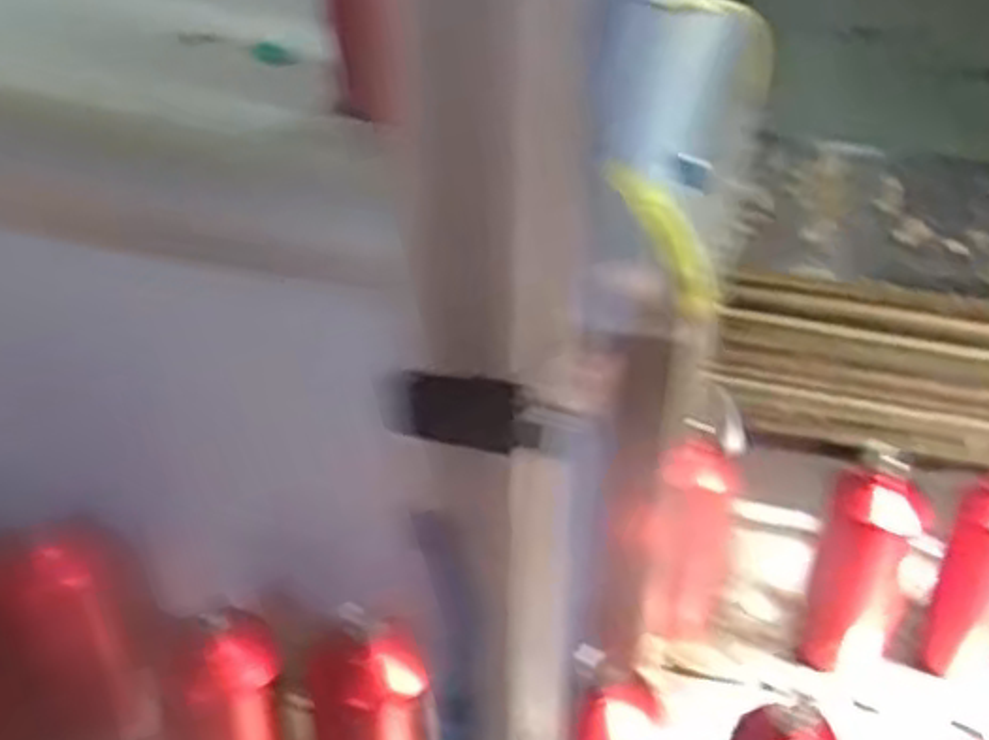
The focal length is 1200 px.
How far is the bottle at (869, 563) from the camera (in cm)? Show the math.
Edge pixels: (894, 458), (829, 672)
True size ≈ 17.9 cm
Size in the image = √((894 − 829)² + (672 − 458)²) = 224 px
Depth = focal length × true size / size in the image = 1200 × 17.9 / 224 = 95.9 cm
